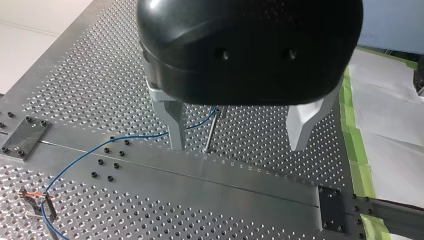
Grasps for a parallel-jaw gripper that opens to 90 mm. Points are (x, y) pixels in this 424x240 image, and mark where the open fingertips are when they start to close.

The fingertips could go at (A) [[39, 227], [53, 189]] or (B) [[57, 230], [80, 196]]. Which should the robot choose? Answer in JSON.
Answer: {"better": "A", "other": "misses"}

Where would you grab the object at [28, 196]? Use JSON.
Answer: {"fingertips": [[10, 196], [65, 218]]}

